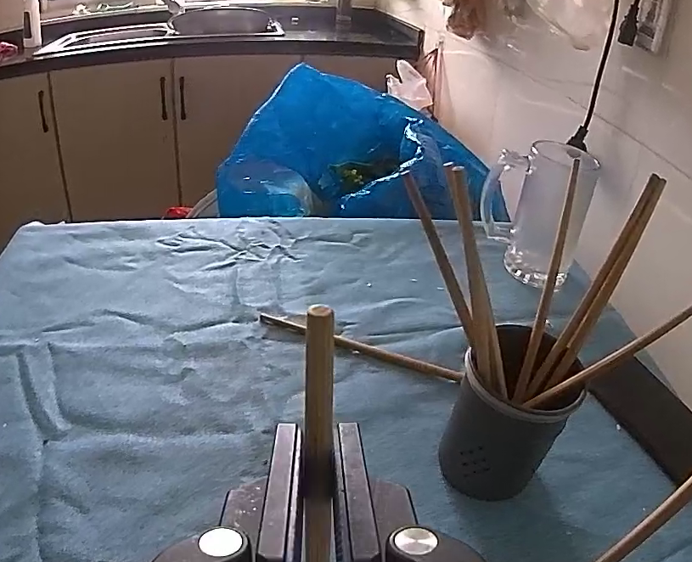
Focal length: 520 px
range the surface at (144, 103) to the surface at (441, 40): 84.5 cm
3D dist the surface at (133, 199) to the surface at (464, 281): 127.4 cm
depth to the surface at (2, 424): 33.3 cm
